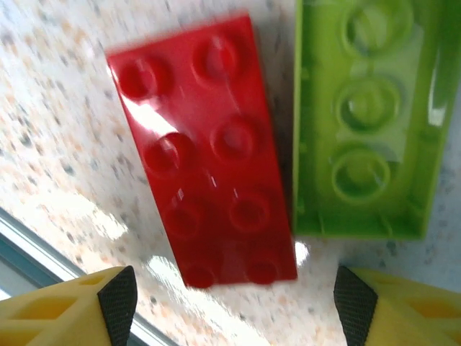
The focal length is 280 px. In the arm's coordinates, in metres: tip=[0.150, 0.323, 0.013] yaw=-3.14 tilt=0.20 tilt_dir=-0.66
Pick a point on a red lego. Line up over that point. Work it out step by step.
Red lego: at (191, 86)
Spot straight below the gripper: (237, 271)
Gap right in the image ≈ -0.006 m
Gap up in the image ≈ 0.062 m
Image right, in the arm's axes = (cos(yaw), sin(yaw)) = (cos(-3.14), sin(-3.14)) = (-1.000, -0.002)
Image up, in the arm's axes = (-sin(yaw), cos(yaw)) = (0.002, -1.000)
Move = gap right · image right + gap up · image up = -0.006 · (-1.000, -0.002) + 0.062 · (0.002, -1.000) = (0.006, -0.062) m
Goal = tip + move = (0.150, 0.323) + (0.006, -0.062) = (0.156, 0.261) m
Length of the move = √(0.006² + (-0.062)²) = 0.062 m
Lined up to begin with (within 0.02 m)? 0.062 ≥ 0.02, so no
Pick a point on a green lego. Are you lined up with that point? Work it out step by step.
Green lego: at (377, 65)
Spot straight below the gripper: (237, 271)
Gap right in the image ≈ 0.032 m
Gap up in the image ≈ 0.065 m
Image right, in the arm's axes = (cos(yaw), sin(yaw)) = (cos(-3.14), sin(-3.14)) = (-1.000, -0.002)
Image up, in the arm's axes = (-sin(yaw), cos(yaw)) = (0.002, -1.000)
Move = gap right · image right + gap up · image up = 0.032 · (-1.000, -0.002) + 0.065 · (0.002, -1.000) = (-0.032, -0.065) m
Goal = tip + move = (0.150, 0.323) + (-0.032, -0.065) = (0.118, 0.258) m
Length of the move = √((-0.032)² + (-0.065)²) = 0.072 m
Lined up (within 0.02 m)? 0.072 ≥ 0.02, so no
